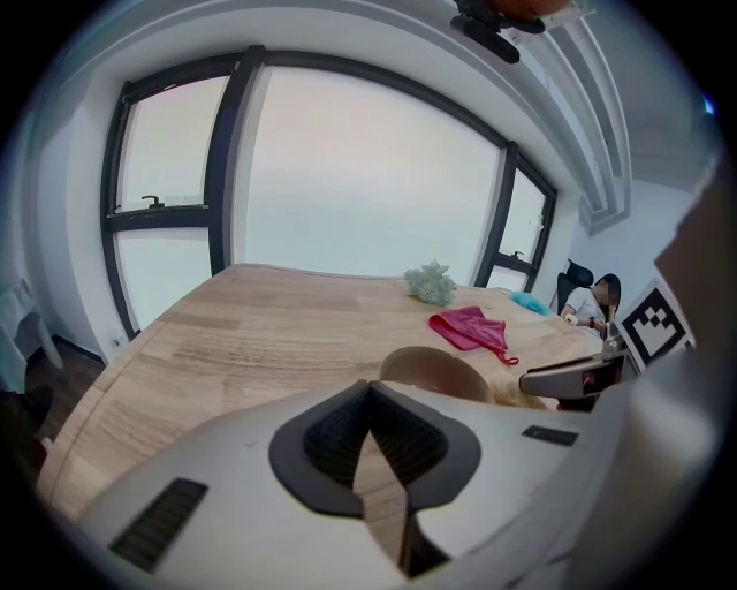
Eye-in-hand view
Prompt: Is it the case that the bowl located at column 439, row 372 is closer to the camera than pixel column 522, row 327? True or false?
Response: true

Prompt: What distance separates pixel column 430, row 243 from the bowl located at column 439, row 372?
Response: 96.4 centimeters

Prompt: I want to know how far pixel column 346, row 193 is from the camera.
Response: 77.7 centimeters

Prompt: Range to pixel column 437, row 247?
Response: 102.9 centimeters

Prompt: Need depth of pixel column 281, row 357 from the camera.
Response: 19.8 centimeters

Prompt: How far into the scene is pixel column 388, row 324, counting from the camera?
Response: 32.2 centimeters

